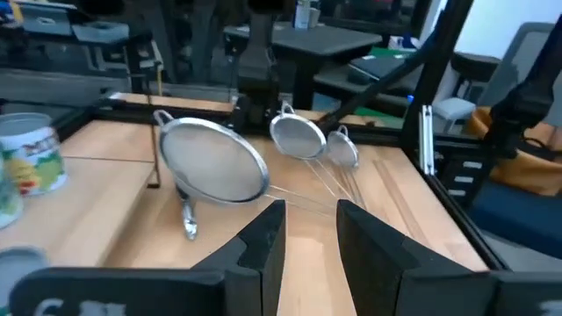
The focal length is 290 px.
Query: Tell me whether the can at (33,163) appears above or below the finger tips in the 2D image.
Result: above
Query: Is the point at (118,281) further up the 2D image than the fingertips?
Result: no
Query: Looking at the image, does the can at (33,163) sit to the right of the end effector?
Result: no
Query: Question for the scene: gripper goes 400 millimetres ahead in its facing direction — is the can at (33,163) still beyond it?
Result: no
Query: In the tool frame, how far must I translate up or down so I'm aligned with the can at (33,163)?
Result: down 60 millimetres
